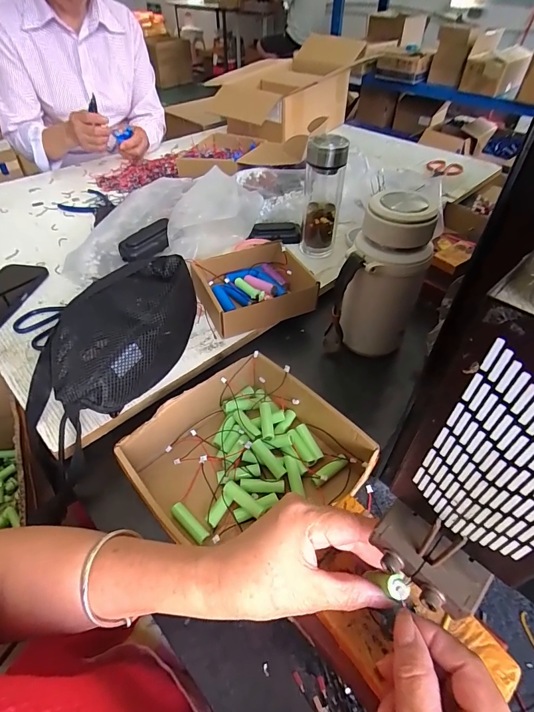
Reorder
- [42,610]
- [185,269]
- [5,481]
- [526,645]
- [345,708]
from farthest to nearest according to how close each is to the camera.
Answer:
[5,481], [185,269], [526,645], [345,708], [42,610]

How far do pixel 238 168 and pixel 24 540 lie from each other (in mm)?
789

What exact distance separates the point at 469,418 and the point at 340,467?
31.2cm

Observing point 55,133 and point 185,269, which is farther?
point 55,133

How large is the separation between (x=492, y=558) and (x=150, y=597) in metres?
0.20

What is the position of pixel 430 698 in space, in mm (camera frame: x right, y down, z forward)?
(81, 170, 186)

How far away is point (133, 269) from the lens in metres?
0.52

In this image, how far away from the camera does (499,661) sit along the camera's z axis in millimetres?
241

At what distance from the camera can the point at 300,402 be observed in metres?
0.46

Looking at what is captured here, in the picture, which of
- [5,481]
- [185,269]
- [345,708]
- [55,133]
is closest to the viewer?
[345,708]

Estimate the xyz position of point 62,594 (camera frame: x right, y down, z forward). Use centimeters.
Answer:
(-14.0, 16.3, 25.5)

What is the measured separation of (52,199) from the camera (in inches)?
34.84

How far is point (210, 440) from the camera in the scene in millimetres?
443

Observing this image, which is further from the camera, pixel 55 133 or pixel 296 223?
pixel 55 133

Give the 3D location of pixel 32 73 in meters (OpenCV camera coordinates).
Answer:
(-0.697, -0.839, 1.108)

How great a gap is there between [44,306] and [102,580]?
477 millimetres

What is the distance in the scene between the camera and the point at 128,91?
1122 millimetres

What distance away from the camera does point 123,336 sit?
45.3 centimetres

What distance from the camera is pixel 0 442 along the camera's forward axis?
0.69 m

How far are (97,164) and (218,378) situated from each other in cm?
89.6

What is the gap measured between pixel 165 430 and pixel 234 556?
22.7 cm

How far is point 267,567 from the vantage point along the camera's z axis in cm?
22.4

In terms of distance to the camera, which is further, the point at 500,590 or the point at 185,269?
the point at 185,269
